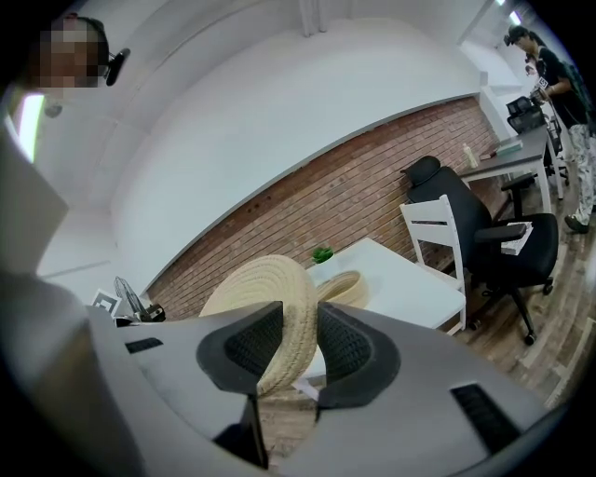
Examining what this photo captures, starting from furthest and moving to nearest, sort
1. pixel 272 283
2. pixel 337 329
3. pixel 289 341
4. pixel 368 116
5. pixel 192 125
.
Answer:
pixel 192 125, pixel 368 116, pixel 272 283, pixel 289 341, pixel 337 329

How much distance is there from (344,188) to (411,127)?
86.0 centimetres

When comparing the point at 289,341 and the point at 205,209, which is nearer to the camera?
the point at 289,341

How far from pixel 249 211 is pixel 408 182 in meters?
1.296

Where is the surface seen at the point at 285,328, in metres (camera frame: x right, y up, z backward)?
(-0.012, -0.079, -0.105)

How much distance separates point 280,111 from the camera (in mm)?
838

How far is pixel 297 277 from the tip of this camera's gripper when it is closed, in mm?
24

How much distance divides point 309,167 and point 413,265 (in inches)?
36.12

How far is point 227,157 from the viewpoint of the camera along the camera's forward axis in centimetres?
92.4

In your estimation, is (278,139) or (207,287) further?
(207,287)

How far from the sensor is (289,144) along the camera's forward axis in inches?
34.14

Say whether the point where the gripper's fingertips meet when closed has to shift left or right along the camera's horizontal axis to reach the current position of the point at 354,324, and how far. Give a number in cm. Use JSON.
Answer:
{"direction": "right", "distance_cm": 3.8}

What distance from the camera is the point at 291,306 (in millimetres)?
113

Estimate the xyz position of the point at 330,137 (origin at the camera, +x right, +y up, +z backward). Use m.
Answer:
(0.205, 0.656, -0.827)

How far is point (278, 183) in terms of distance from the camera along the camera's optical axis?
3.430 feet

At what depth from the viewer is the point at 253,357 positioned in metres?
0.070

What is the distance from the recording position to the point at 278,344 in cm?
10.0

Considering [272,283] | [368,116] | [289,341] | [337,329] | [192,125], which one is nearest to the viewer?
[337,329]

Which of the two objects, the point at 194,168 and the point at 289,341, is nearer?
the point at 289,341

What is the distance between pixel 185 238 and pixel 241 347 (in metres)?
1.413

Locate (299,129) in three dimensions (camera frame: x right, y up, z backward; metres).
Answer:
(-0.001, 0.735, -0.843)

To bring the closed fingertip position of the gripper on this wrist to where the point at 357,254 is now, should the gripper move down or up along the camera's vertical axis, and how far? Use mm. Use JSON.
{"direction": "down", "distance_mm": 63}

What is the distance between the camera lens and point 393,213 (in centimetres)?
94.7

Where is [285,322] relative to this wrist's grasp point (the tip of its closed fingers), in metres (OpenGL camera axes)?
(-0.005, -0.022, -0.002)

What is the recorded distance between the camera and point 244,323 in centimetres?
7.0

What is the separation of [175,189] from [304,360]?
1.553 meters

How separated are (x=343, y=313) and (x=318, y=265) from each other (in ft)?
2.035
